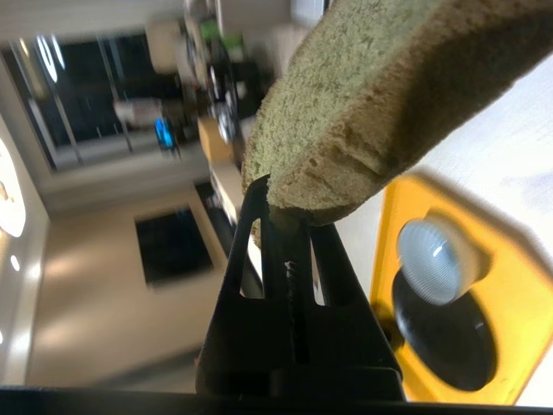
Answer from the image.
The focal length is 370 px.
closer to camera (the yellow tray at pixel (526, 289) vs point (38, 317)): The yellow tray at pixel (526, 289).
